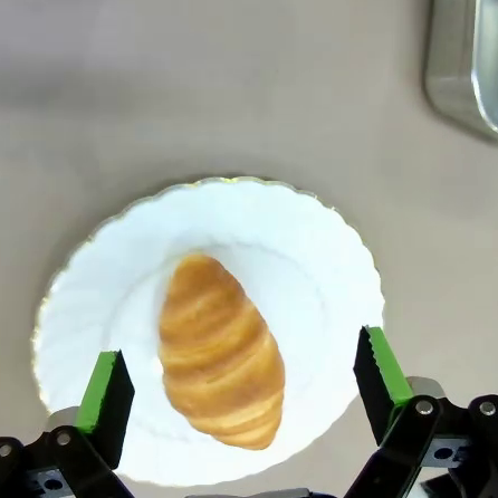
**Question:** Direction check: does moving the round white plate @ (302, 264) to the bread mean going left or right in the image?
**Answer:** left

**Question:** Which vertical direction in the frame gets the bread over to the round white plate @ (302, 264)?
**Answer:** up

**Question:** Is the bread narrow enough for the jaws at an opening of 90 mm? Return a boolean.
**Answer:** true

